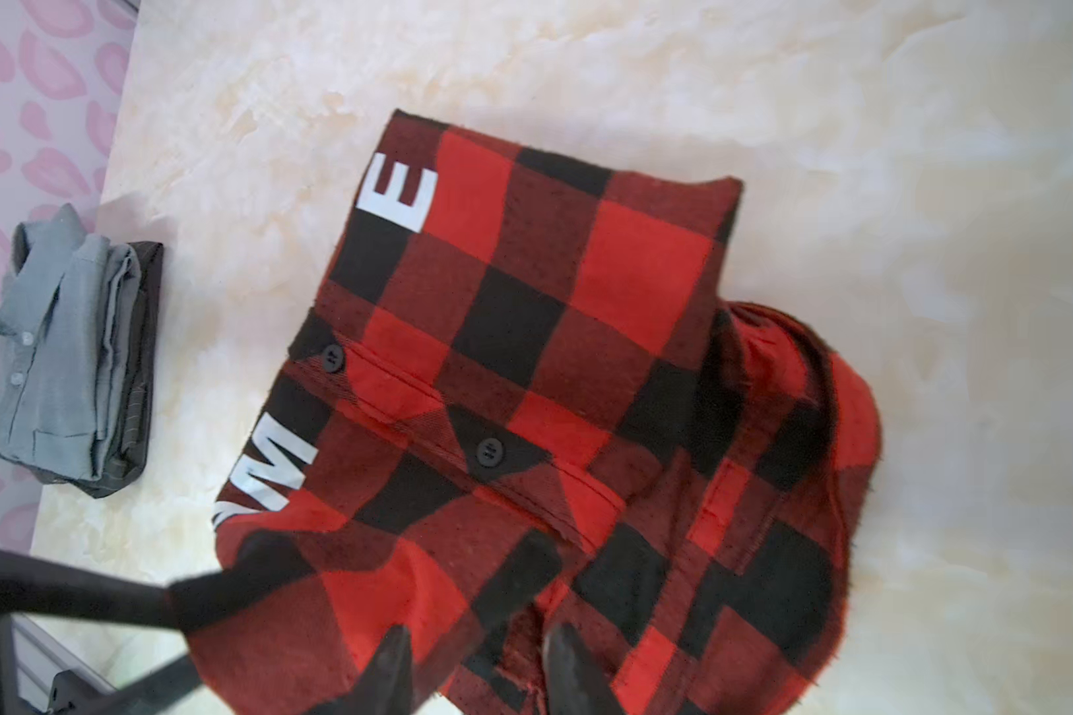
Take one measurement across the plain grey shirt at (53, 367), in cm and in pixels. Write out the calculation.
Real size ≈ 22.3 cm
Edges: (38, 467), (77, 216)
Size in the image = sqrt((77 - 38)^2 + (467 - 216)^2) = 254 px
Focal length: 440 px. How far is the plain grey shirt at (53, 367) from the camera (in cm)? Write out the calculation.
Distance = focal length * real size / size in the image = 440 * 22.3 / 254 = 38.6 cm
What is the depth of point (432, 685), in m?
0.138
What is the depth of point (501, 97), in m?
0.277
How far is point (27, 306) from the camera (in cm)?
41.6
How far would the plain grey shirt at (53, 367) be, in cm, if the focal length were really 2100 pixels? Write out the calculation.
Distance = focal length * real size / size in the image = 2100 * 22.3 / 254 = 184.4 cm
